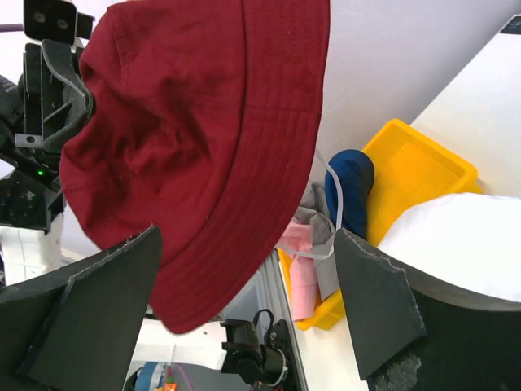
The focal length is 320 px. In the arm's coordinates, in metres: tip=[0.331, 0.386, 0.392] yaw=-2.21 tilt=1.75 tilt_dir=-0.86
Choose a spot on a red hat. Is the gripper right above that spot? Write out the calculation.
Red hat: pixel (196, 146)
Spot straight below the gripper: below the image
Gap right in the image ≈ -0.026 m
Gap up in the image ≈ 0.098 m
Image right, in the arm's axes = (cos(yaw), sin(yaw)) = (cos(-2.21), sin(-2.21)) = (-0.597, -0.803)
Image up, in the arm's axes = (-sin(yaw), cos(yaw)) = (0.803, -0.597)
Move = gap right · image right + gap up · image up = -0.026 · (-0.597, -0.803) + 0.098 · (0.803, -0.597) = (0.094, -0.038) m
Target = tip + move = (0.331, 0.386) + (0.094, -0.038) = (0.425, 0.348) m
Length of the move = √(0.094² + (-0.038)²) = 0.101 m
Lined up (within 0.02 m)? 0.101 ≥ 0.02, so no
